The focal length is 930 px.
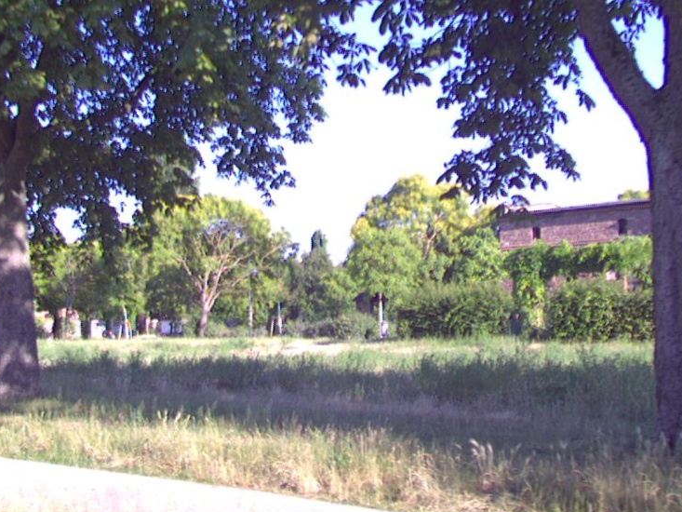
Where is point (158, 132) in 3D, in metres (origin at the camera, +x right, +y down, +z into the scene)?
(-3.33, -2.17, 16.82)

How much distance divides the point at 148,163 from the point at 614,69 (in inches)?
429

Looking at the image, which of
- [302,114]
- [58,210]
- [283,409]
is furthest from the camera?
[58,210]

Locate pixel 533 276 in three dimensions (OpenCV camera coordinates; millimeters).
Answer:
(7643, 860, 37699)

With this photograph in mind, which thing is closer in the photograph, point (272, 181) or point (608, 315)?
point (272, 181)

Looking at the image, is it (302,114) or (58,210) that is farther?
(58,210)

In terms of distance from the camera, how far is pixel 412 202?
52527 mm

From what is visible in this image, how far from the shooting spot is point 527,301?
3775 centimetres

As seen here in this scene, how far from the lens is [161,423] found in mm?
8867

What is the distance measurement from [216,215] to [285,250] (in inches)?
216

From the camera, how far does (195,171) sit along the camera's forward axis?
1639 cm

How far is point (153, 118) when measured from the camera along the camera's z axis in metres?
14.4

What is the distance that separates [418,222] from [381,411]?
4408cm

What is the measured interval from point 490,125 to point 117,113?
8106 millimetres

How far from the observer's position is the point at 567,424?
759cm

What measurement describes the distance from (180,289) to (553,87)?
192 feet

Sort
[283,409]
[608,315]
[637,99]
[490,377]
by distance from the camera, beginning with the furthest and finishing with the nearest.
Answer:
[608,315]
[490,377]
[283,409]
[637,99]

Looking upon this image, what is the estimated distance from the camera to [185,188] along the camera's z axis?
16.7m

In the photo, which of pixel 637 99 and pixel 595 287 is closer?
pixel 637 99

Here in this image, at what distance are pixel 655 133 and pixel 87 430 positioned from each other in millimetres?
5882

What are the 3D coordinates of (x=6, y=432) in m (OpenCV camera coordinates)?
(-3.52, 1.80, 9.47)

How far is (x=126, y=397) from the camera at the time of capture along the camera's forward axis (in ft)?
35.4

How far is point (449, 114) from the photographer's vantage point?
1197 cm
